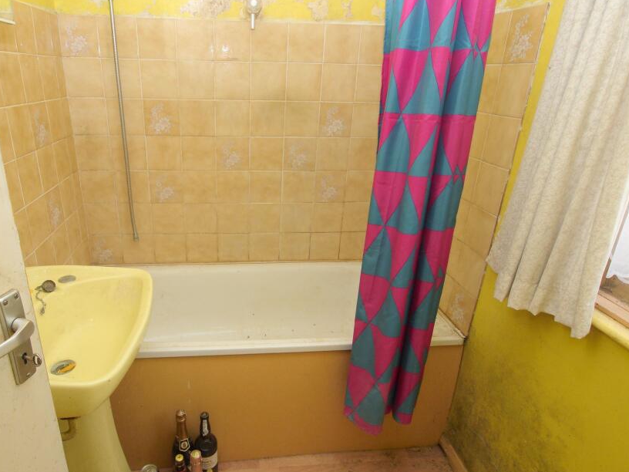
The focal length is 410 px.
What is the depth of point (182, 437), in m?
1.425
